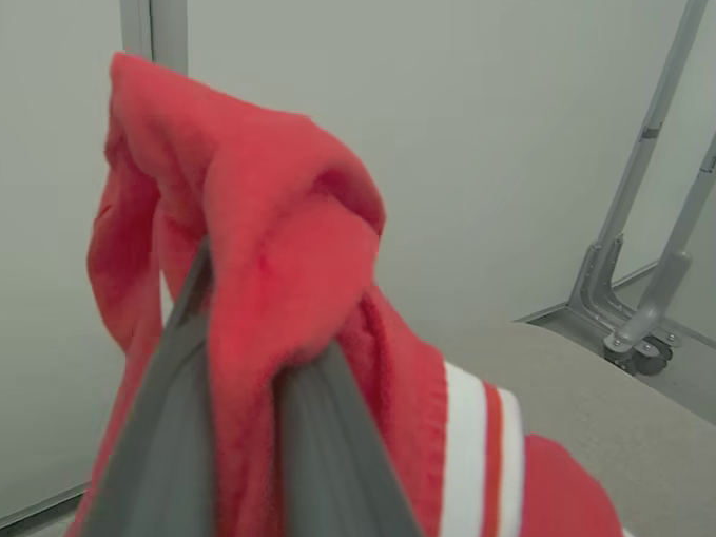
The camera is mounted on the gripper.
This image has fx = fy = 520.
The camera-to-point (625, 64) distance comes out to 37.9 inches.
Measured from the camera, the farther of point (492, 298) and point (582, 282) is point (582, 282).
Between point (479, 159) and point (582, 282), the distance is 21.7 inches.
